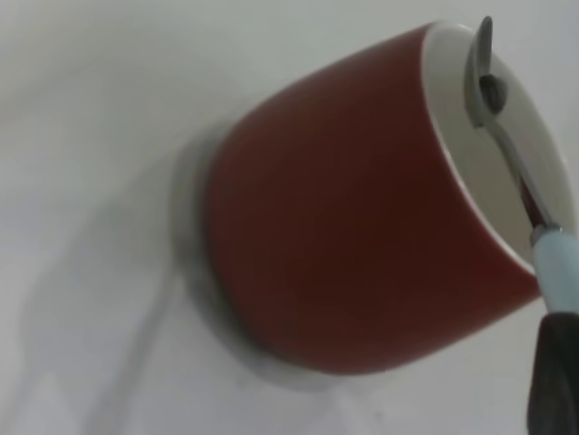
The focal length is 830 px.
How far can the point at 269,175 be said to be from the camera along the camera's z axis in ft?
0.762

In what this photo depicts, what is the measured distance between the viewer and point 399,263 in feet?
0.699

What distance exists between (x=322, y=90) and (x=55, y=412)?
107mm

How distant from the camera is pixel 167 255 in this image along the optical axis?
9.64 inches

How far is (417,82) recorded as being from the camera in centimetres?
20.7

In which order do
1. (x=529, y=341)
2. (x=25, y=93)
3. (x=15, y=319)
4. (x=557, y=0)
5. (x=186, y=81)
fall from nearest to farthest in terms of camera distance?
(x=15, y=319), (x=25, y=93), (x=186, y=81), (x=529, y=341), (x=557, y=0)

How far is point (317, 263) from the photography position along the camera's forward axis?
0.223m

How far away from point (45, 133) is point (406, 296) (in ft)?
0.350

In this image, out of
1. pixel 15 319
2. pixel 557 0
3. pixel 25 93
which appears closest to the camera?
pixel 15 319

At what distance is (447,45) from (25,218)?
12.2 cm

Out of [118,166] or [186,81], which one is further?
[186,81]

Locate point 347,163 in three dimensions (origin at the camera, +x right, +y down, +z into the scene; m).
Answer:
(0.015, -0.014, 0.215)

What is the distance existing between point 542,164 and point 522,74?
0.992 feet

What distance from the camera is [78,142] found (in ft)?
0.777

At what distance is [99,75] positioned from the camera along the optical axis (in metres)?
0.253

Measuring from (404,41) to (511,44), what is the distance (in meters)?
0.349

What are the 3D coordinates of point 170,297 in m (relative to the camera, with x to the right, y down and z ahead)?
(-0.034, 0.023, 0.239)

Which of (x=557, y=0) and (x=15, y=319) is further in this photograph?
(x=557, y=0)

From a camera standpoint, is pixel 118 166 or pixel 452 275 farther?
pixel 118 166

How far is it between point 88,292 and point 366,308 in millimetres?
73

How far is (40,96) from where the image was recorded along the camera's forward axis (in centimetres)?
23.4

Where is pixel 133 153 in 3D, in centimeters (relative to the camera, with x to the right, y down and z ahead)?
(-4.7, -1.9, 25.1)

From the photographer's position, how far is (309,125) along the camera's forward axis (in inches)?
8.94
